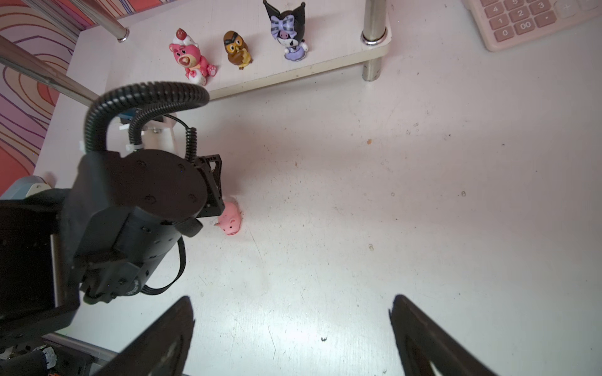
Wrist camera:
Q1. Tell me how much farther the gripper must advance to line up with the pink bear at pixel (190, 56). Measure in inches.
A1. Approx. 11.1 inches

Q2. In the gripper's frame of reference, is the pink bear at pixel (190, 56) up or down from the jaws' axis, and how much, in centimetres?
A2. 10.9 centimetres up

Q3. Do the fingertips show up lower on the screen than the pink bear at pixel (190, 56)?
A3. Yes

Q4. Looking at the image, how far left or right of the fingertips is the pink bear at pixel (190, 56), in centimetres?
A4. 14.6 centimetres to the left

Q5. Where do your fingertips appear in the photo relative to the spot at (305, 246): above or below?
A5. Below

